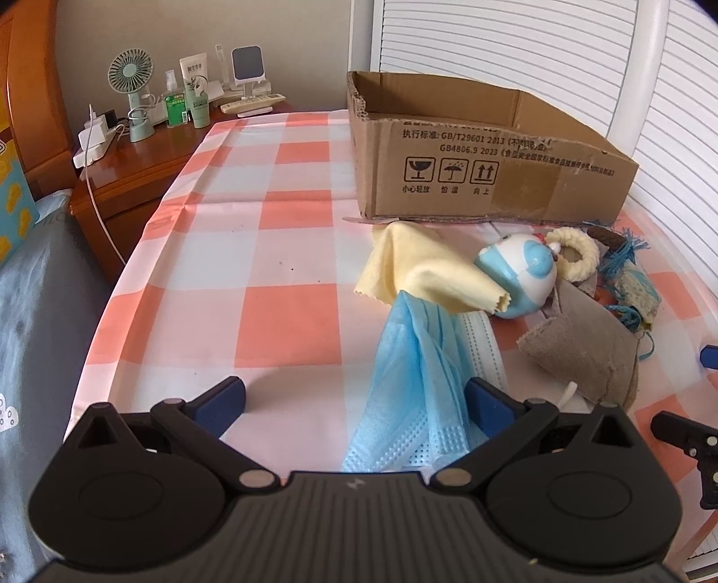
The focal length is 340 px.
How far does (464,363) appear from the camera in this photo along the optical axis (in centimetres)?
14.2

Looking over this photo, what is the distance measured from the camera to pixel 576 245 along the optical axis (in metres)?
0.186

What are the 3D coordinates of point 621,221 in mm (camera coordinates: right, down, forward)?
(295, -89, 274)

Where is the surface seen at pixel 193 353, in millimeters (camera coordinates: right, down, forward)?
(-87, 28, 165)

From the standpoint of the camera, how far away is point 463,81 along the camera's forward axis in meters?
0.365

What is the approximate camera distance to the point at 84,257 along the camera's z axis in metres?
0.449

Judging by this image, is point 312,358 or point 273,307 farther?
point 273,307

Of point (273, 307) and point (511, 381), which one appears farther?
point (273, 307)

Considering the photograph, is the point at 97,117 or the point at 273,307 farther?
the point at 97,117

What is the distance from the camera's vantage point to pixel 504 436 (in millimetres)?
73

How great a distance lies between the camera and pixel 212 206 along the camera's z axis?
25.0cm

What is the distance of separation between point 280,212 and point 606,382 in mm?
251

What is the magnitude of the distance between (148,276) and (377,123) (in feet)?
0.589

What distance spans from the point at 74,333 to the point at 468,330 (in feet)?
1.681

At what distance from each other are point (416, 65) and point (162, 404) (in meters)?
0.929

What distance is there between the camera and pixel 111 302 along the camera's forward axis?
0.627ft

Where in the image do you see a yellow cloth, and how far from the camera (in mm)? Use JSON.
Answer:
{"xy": [422, 269], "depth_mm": 172}

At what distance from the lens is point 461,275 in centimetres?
16.3

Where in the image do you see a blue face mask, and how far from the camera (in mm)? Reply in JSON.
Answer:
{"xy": [413, 372], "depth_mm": 135}
